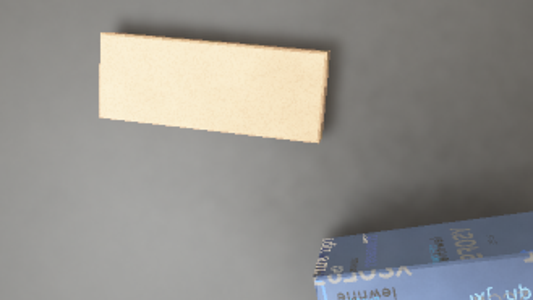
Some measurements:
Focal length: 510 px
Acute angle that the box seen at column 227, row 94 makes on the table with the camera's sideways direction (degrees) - 4 degrees
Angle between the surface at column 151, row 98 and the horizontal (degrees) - 0 degrees
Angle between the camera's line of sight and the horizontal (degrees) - 72 degrees
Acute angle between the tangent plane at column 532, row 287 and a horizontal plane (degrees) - 0 degrees
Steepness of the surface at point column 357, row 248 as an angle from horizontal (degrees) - 90 degrees
